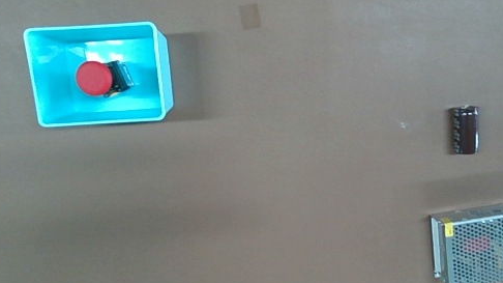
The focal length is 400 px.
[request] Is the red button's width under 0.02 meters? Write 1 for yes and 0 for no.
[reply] 0
